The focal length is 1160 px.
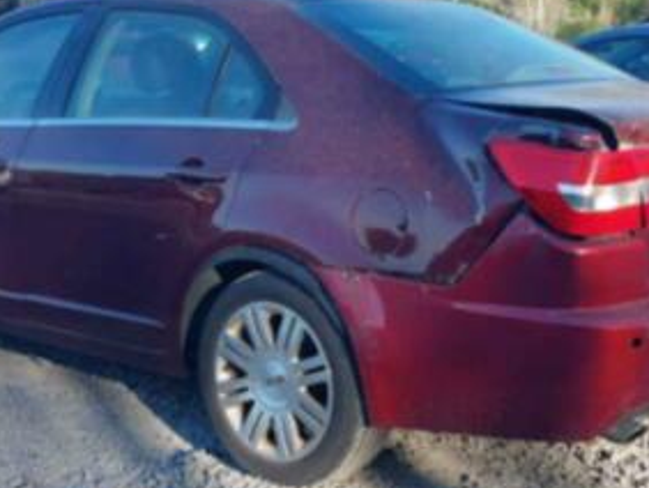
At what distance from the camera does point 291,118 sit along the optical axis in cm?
363

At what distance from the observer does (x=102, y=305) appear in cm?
423

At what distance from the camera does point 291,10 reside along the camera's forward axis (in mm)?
3879

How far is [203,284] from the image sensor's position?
3.86 metres

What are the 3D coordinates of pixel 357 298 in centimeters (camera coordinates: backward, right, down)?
(-339, 10, 16)

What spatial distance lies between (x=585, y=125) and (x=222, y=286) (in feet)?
4.44

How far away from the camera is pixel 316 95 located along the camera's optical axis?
359 cm

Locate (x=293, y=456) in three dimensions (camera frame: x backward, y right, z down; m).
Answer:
(-3.73, -0.10, 0.69)

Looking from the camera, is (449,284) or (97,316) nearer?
(449,284)

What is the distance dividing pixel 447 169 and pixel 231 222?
0.81 m

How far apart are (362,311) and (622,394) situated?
2.53 feet

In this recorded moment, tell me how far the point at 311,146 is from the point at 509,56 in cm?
95

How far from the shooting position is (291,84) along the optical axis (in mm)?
3682

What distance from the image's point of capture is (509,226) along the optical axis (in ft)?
10.2

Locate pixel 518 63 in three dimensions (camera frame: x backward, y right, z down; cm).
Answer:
(-405, 67, -62)

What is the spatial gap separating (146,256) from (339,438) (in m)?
0.97

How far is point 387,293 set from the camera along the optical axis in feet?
10.9

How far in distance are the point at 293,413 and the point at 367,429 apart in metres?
0.28

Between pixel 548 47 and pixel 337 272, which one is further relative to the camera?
pixel 548 47

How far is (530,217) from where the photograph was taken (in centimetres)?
311
